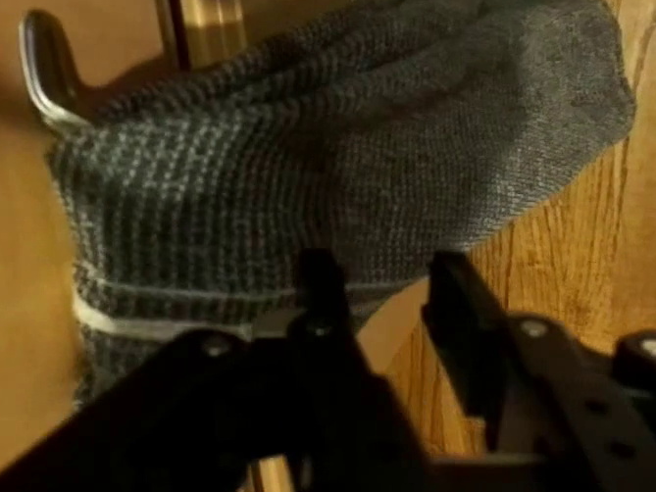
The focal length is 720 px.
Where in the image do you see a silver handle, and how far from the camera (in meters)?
(44, 73), 0.175 meters

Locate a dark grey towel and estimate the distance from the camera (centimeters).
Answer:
(329, 123), 20.2 centimeters

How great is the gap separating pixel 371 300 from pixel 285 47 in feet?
0.28

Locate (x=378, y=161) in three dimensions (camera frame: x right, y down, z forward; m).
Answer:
(0.016, -0.027, 0.230)

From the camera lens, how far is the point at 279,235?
189 millimetres

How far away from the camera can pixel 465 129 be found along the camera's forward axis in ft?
0.93

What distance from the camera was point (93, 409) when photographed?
0.10 metres

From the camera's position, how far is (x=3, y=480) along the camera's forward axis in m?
0.09

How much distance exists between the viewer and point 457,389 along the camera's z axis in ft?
0.51

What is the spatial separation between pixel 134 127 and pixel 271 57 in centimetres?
7.4

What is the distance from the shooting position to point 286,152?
0.19 meters

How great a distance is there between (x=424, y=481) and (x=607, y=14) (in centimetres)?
47.0

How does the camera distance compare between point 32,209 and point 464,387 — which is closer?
point 464,387

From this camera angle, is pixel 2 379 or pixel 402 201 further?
pixel 402 201

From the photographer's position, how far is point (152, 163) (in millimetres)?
161

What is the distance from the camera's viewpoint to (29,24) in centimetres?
17.1

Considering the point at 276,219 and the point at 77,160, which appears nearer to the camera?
the point at 77,160

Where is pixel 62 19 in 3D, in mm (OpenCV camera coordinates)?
(-70, -60, 183)

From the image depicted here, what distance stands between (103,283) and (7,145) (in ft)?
0.13
